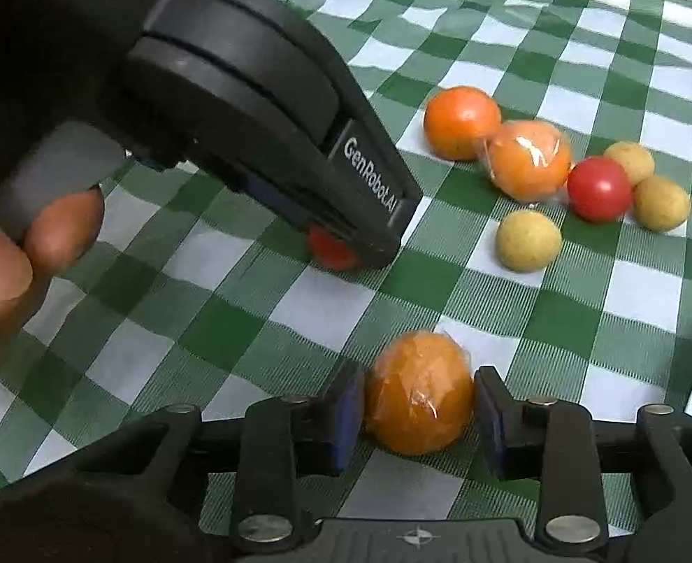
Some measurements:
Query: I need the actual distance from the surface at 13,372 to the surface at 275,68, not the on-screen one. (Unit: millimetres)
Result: 205 mm
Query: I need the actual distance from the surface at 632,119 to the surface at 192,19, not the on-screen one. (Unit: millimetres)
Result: 268 mm
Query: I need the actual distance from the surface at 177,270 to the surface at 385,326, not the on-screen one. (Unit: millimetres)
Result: 96 mm
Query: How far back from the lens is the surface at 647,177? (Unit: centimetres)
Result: 21.3 cm
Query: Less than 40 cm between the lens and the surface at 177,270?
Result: yes
